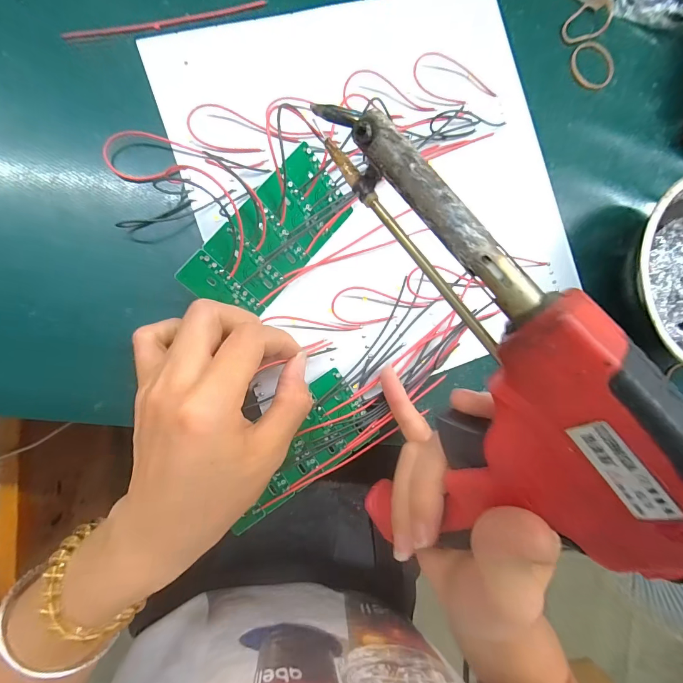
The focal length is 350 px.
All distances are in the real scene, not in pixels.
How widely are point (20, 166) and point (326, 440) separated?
0.733 ft

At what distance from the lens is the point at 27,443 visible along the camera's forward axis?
443 millimetres

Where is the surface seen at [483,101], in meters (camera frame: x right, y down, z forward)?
(0.095, -0.160, 0.233)

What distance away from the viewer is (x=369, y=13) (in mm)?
221

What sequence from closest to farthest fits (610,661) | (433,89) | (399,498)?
(399,498) → (433,89) → (610,661)

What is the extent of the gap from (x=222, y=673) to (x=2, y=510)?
0.450 meters

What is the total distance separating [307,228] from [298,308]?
0.047 metres

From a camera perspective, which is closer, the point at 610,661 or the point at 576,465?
the point at 576,465

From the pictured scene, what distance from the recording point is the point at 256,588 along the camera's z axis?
0.869 ft

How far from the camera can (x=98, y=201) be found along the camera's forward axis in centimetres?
19.3

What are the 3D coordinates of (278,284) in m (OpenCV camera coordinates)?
(-0.037, -0.033, 0.204)

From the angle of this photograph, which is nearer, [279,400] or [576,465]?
[576,465]

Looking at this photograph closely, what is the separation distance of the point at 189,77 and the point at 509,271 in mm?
214

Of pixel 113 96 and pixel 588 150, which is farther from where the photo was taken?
pixel 588 150

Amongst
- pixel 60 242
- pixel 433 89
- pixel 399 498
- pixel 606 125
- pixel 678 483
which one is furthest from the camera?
pixel 606 125

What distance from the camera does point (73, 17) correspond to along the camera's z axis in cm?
19.4

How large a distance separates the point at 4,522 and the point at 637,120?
0.790m

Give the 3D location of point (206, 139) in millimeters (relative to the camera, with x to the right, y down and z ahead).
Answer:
(-78, -116, 200)

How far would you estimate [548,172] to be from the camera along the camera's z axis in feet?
0.794

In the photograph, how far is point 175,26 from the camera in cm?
20.2

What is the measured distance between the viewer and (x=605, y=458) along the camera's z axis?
10.3 cm

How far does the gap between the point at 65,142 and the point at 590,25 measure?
0.352 meters

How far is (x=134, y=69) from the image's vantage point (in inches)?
7.76
